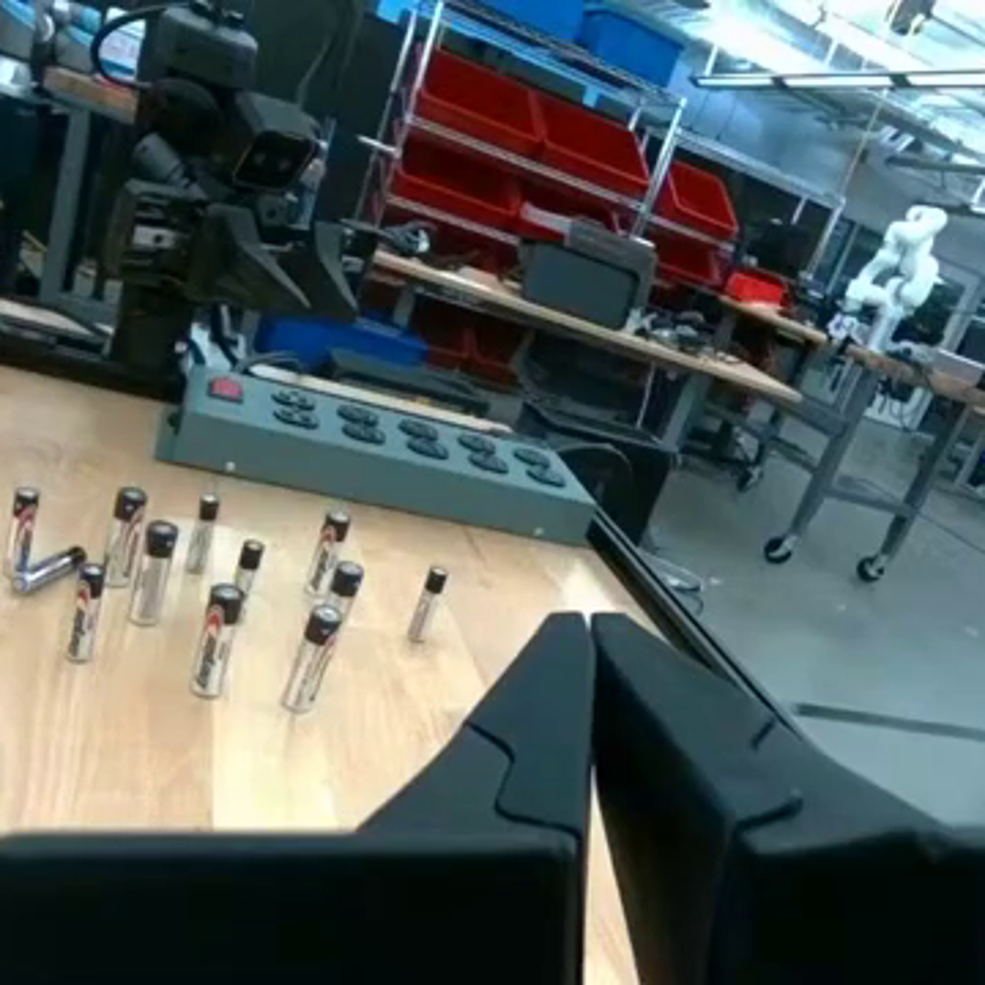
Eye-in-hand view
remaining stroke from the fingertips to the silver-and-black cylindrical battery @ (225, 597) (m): 0.239
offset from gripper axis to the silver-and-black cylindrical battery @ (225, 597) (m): left by 0.127; down by 0.115
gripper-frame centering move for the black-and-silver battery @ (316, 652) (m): left by 0.092; down by 0.144
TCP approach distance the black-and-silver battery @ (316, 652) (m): 0.244
